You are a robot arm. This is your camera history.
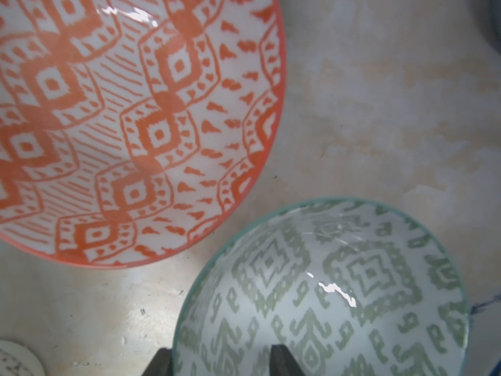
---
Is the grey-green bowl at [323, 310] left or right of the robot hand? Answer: Right.
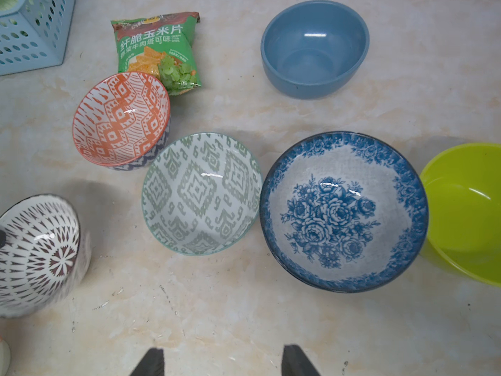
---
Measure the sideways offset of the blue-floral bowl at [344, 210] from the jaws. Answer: Right 11.3cm.
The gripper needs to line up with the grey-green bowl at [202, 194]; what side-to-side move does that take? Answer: Left 2.0cm.
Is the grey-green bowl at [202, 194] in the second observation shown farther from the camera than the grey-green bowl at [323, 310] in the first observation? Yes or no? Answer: Yes.
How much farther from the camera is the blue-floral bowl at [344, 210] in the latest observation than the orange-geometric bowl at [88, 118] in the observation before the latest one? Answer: 9.8cm.
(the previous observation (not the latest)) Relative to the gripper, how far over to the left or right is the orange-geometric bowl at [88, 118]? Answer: Left 6.7cm.
